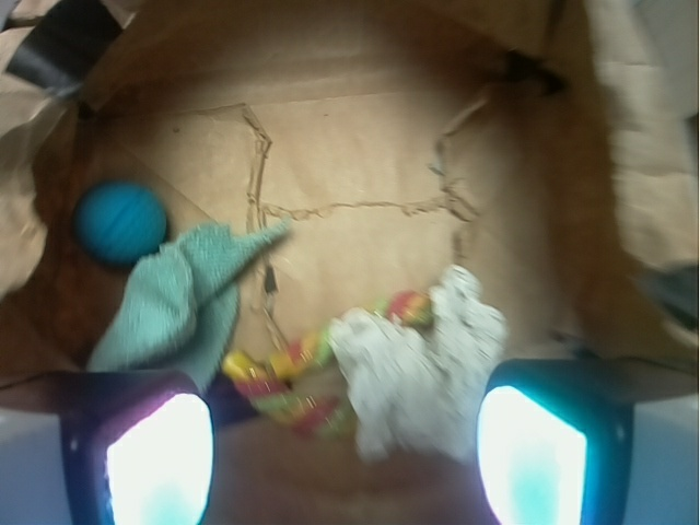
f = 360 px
Measured from the camera, the paper-bag basin near 371,141 sits behind the blue ball near 119,221 by 2.8 centimeters.
The camera sees the surface at 329,214 at a depth of 18.7 centimeters.
The distance from the blue ball near 119,221 to the paper-bag basin near 371,141 is 12.9 centimeters.
In this image, the depth of the surface at 474,42 is roughly 18.4 centimeters.
From where the picture was taken, the surface at 328,44 is about 18.3 centimeters away.
